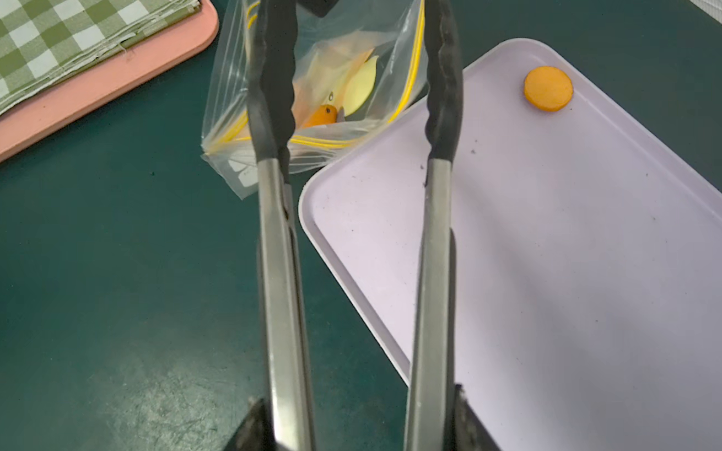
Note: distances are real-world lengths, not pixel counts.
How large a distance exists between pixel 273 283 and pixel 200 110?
1.018ft

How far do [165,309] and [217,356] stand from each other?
0.183 feet

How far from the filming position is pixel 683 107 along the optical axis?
332mm

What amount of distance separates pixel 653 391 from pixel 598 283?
7.1 centimetres

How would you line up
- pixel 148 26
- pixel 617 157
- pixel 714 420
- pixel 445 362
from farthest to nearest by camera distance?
pixel 148 26, pixel 617 157, pixel 714 420, pixel 445 362

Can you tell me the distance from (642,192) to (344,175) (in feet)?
0.795

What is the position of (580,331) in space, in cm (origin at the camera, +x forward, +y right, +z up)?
(27.0, 15.5, -7.0)

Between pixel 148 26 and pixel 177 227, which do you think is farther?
pixel 148 26

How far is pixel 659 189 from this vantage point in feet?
0.997

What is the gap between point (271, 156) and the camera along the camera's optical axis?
0.310 ft

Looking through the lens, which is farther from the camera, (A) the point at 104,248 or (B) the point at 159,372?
(A) the point at 104,248

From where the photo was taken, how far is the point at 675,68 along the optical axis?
346 millimetres

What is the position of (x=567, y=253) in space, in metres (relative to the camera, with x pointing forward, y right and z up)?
(0.288, 0.158, -0.020)

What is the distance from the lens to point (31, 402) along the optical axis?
26.3cm

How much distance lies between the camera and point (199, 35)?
361 millimetres

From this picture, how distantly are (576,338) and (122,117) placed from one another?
1.375 ft

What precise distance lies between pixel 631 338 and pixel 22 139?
51.1 cm

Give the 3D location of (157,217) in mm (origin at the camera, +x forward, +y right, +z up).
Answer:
(307, -170, 7)

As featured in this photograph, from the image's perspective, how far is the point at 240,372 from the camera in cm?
26.6

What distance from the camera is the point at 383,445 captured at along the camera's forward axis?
0.820 ft

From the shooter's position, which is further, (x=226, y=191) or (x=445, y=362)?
(x=226, y=191)

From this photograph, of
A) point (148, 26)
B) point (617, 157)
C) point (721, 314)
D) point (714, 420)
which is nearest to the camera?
point (714, 420)

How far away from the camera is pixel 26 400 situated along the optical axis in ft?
0.864
